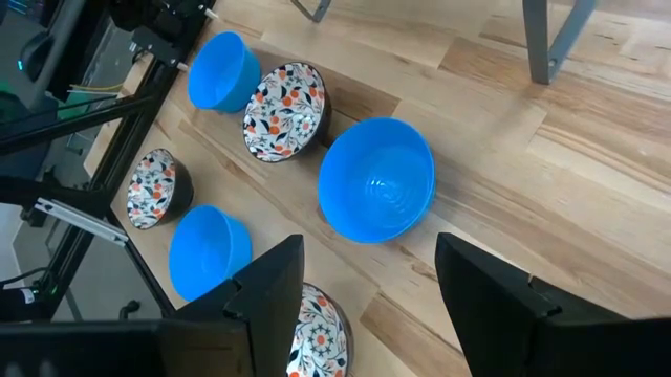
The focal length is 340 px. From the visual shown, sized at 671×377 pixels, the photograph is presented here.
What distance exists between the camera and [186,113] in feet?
1.935

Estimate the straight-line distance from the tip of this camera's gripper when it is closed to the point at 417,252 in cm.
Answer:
23.1

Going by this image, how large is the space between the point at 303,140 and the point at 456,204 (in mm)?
198

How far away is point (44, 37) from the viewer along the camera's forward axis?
2.794 feet

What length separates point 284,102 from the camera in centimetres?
43.4

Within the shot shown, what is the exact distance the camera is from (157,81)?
62.6 cm

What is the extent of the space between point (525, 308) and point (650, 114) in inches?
11.45

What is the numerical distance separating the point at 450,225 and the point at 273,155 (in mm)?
212

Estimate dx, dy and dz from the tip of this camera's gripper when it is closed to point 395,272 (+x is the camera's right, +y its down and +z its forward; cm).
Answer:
(4.2, 6.2, 22.5)

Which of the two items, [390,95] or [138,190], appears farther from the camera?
[138,190]

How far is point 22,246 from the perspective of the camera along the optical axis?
2695 millimetres

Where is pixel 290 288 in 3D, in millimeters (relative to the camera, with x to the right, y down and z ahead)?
(-13, 24, 84)

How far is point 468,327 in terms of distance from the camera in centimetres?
8.4

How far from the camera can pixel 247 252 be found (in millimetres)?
427

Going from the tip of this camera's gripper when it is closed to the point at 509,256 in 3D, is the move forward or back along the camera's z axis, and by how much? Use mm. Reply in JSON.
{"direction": "forward", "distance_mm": 177}

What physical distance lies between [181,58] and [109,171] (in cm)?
26.6

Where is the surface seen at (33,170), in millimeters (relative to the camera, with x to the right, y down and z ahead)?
(-1886, -127, 2046)

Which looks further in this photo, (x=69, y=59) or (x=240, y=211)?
(x=69, y=59)

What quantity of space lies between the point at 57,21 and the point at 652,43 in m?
1.167

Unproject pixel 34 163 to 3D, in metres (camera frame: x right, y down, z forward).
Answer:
(-1.860, -0.163, 2.025)

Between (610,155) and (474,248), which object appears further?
(610,155)

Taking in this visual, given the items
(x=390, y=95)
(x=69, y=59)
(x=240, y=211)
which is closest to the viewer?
(x=390, y=95)

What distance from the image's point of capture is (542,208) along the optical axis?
0.918 feet

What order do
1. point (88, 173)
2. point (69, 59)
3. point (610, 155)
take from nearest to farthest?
point (610, 155) → point (88, 173) → point (69, 59)

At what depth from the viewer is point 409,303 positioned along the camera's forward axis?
0.321 m

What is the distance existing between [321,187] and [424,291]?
0.141 metres

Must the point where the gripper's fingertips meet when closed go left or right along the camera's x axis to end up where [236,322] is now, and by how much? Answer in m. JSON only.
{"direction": "left", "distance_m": 0.028}
